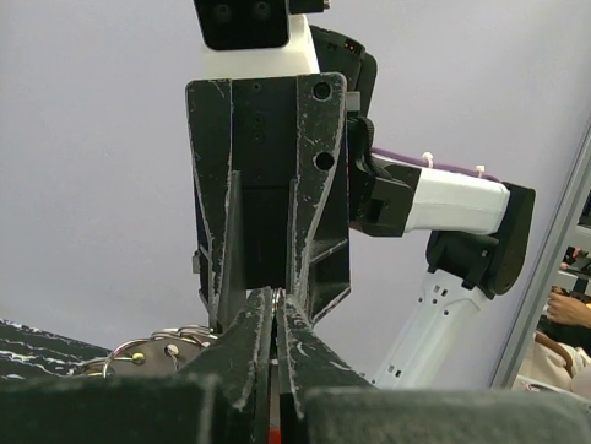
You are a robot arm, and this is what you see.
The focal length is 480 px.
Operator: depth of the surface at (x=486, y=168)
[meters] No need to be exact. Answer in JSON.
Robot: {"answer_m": 0.80}
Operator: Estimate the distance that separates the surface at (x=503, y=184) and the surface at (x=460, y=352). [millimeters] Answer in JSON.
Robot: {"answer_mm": 439}
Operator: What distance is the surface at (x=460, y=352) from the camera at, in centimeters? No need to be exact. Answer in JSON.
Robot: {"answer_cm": 84}
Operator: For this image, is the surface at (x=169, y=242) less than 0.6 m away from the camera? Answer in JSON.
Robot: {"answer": false}
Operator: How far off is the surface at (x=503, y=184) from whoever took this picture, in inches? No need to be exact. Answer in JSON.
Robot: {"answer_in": 20}
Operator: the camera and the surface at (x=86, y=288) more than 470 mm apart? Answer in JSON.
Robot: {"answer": true}
